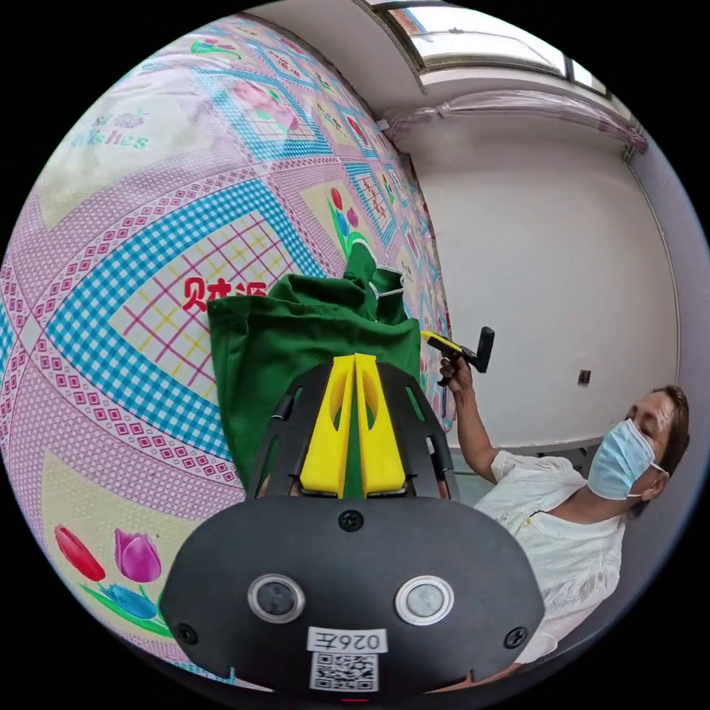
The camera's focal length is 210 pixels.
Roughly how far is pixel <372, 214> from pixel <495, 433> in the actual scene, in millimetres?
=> roughly 1591 mm
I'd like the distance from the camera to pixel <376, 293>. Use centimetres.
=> Somewhere near 38.4 cm.
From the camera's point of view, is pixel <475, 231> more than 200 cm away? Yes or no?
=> no
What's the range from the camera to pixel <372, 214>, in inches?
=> Roughly 17.8 in.
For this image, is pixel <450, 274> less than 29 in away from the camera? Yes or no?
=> no
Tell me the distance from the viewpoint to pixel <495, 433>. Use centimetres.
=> Maybe 129.1 cm.
